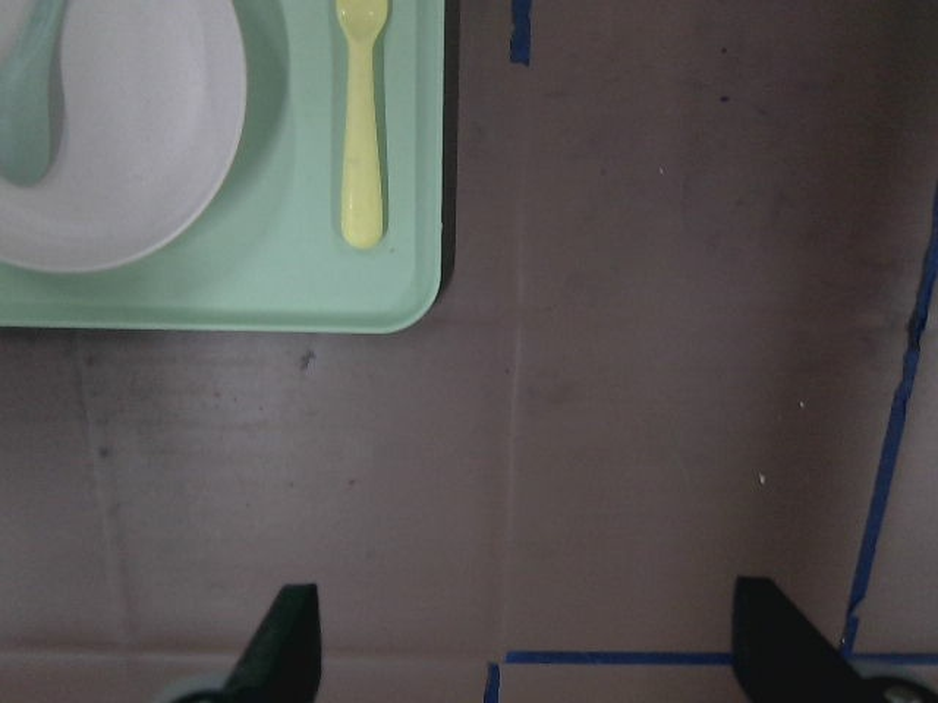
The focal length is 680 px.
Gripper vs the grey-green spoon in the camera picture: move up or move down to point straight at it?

up

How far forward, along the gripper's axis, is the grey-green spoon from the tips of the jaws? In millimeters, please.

206

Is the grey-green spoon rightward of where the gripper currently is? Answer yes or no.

no

